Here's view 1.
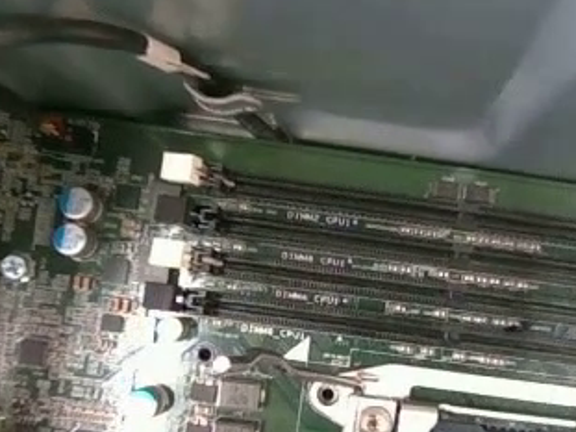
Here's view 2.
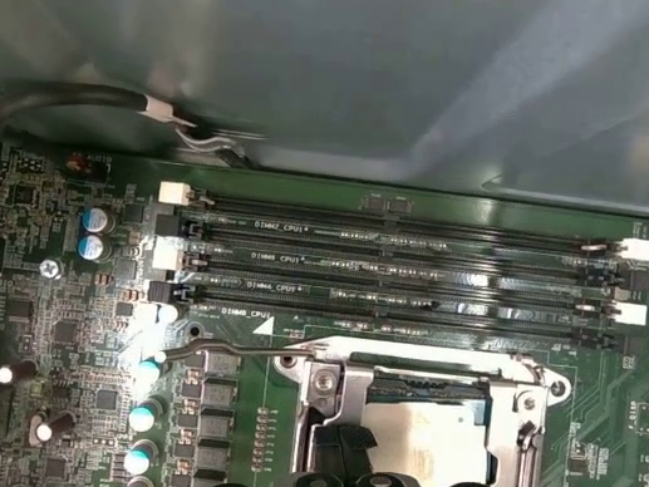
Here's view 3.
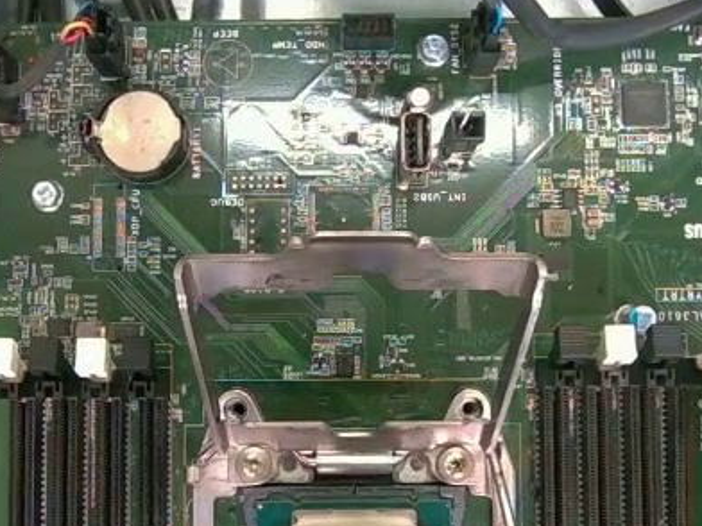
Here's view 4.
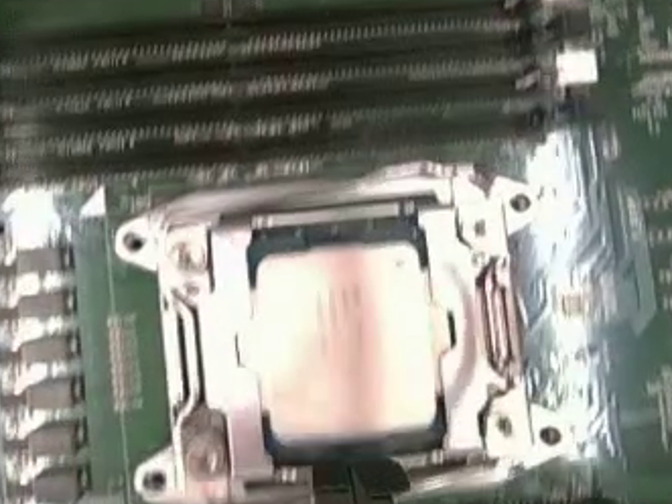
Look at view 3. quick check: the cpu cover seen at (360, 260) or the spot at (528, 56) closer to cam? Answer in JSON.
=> {"answer": "cpu cover seen at (360, 260)"}
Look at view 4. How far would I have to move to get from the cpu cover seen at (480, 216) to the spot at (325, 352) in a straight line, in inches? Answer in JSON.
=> {"answer_in": 1.9}
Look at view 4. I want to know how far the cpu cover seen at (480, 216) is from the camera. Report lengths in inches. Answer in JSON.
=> {"answer_in": 7.7}
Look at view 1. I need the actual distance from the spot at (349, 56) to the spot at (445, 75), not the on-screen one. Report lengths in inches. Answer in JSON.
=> {"answer_in": 0.7}
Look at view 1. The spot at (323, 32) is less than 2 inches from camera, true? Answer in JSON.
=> {"answer": false}
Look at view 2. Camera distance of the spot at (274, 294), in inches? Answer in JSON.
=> {"answer_in": 6.6}
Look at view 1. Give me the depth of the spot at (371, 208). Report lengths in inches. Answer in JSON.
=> {"answer_in": 7.4}
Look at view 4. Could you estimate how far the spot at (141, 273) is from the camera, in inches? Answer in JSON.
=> {"answer_in": 7.5}
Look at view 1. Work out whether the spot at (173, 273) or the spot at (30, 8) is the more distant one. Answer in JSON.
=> {"answer": "spot at (173, 273)"}
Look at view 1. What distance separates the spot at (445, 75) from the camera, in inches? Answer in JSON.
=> {"answer_in": 5.6}
